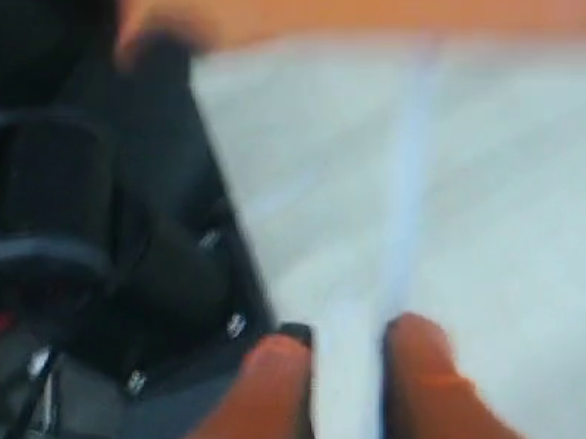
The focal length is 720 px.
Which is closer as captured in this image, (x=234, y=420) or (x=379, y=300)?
(x=234, y=420)

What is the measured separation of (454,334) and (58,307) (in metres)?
0.21

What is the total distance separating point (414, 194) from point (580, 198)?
4.10 inches

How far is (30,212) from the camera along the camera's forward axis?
0.34 meters

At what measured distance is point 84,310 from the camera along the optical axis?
0.39 meters

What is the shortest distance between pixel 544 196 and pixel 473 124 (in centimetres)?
7.9

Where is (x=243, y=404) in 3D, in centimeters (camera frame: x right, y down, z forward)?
(-0.6, 2.2, 8.9)

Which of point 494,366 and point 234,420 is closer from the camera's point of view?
point 234,420

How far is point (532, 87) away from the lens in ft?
1.54

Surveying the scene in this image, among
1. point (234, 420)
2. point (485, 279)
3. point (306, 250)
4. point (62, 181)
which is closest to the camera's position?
point (234, 420)

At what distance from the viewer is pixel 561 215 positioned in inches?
16.12

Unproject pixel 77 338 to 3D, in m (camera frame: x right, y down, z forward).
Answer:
(-0.116, 0.064, 0.411)

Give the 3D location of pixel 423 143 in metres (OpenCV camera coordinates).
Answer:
(0.089, -0.052, 0.486)

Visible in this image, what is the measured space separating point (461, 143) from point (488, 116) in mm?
26

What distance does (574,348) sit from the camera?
1.199 ft

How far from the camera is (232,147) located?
56.9 cm

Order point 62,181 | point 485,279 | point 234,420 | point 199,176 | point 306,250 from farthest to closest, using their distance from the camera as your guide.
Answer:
point 199,176 → point 306,250 → point 485,279 → point 62,181 → point 234,420

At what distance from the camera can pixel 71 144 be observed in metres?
0.36

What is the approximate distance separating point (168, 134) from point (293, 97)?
2.084 feet

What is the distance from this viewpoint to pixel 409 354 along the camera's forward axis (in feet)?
0.34

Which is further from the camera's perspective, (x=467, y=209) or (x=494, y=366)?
(x=467, y=209)

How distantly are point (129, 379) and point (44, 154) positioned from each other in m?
0.16

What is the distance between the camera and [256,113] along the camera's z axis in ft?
1.91
